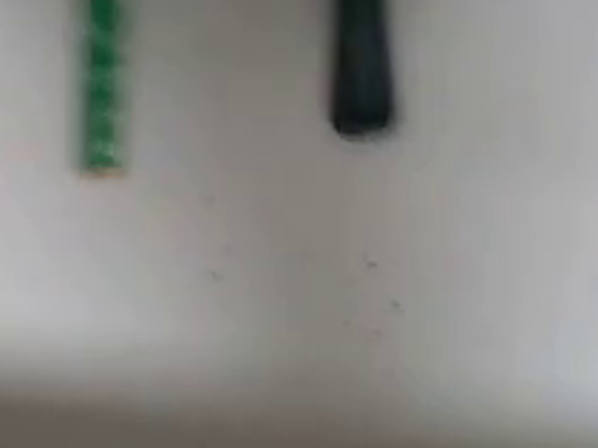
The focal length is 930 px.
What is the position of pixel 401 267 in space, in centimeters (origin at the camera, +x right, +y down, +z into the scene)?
(3.5, 1.6, 32.5)

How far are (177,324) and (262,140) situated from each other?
2.76 inches

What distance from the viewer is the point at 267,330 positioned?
0.323m

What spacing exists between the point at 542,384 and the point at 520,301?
0.098 ft

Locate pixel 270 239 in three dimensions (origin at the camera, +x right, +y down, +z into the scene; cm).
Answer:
(-1.0, 0.6, 32.4)

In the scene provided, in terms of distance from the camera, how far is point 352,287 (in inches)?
12.78

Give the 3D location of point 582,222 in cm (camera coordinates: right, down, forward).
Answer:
(9.7, 0.0, 32.9)

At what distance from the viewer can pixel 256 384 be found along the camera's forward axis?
323 mm

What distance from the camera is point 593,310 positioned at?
1.081 feet

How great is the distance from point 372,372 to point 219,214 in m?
0.077

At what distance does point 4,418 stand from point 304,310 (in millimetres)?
113

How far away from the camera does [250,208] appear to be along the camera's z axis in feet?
1.059

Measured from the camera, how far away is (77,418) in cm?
32.0

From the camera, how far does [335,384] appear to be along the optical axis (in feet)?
1.062

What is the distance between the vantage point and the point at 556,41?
32.3 centimetres

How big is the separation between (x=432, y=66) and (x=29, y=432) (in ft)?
0.617

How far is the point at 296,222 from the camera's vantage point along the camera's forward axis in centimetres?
32.4

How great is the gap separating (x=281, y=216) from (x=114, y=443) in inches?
3.92
